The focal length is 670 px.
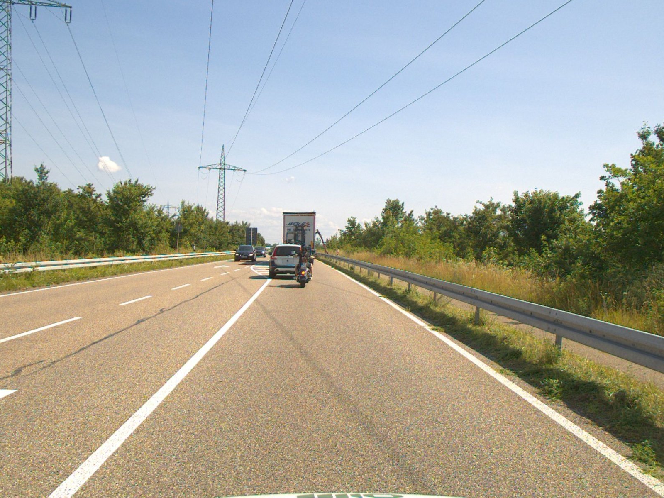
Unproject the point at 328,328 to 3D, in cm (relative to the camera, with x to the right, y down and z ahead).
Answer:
(-8, 141, 1242)

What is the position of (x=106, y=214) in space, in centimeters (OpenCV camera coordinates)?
(-1559, -229, 4580)

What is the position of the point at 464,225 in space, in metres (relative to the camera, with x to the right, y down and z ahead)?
(12.49, -2.17, 63.79)

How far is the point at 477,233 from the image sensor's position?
182 feet

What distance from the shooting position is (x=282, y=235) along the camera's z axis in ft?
172

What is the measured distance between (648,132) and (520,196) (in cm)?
1918

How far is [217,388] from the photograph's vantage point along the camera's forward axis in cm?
716

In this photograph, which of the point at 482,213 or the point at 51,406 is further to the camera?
the point at 482,213

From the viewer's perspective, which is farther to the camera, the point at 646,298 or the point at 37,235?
the point at 37,235

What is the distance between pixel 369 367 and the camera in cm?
866

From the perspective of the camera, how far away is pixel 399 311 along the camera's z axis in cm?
1594

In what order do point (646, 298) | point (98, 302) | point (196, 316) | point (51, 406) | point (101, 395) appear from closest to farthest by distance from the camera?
point (51, 406) → point (101, 395) → point (196, 316) → point (646, 298) → point (98, 302)

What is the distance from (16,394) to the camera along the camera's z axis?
6.60 metres

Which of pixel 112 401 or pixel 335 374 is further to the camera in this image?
pixel 335 374

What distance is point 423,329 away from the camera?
12.6 meters

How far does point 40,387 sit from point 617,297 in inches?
535

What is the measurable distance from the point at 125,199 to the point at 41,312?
38553 millimetres

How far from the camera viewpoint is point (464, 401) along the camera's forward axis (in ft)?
22.6

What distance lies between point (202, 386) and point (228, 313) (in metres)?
7.70

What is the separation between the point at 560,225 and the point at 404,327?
3190cm

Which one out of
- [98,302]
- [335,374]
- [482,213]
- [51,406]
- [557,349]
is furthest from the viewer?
[482,213]

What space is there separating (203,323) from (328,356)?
4.42m

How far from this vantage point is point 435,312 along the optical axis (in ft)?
49.6
